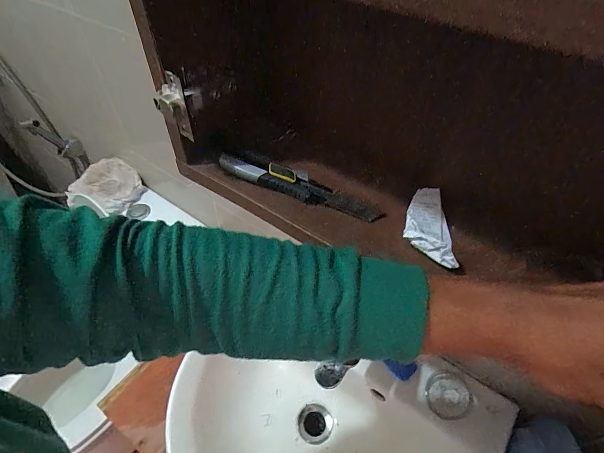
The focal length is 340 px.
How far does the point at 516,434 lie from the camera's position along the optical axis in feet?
1.576

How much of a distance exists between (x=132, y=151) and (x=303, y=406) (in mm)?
772

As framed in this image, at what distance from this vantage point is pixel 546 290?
0.707ft

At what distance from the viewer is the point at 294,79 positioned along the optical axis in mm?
310

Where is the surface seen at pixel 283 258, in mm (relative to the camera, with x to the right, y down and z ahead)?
(-12, 21, 225)

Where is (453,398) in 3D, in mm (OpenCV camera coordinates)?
(226, 257, 507)

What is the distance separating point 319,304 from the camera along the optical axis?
0.706 feet

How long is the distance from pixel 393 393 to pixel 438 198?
0.340 meters

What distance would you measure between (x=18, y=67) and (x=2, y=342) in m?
1.010

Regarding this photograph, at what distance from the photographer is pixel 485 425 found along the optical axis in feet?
1.677

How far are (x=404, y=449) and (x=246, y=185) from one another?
49.9cm

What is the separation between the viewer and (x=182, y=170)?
14.80 inches

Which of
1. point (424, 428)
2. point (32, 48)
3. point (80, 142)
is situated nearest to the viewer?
point (424, 428)

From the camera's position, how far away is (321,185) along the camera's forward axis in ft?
1.123

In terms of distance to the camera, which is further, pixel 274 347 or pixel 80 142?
pixel 80 142

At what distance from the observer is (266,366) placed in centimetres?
63.6

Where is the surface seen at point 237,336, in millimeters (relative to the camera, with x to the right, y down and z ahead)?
(-42, 71, 220)

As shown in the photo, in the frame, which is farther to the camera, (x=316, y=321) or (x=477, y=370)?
(x=477, y=370)

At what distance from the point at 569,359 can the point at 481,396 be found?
0.391 meters

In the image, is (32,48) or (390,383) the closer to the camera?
(390,383)

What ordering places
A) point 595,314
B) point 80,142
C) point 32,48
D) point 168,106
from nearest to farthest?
point 595,314, point 168,106, point 32,48, point 80,142

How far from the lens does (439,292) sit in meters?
0.218

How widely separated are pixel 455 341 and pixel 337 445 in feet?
1.563
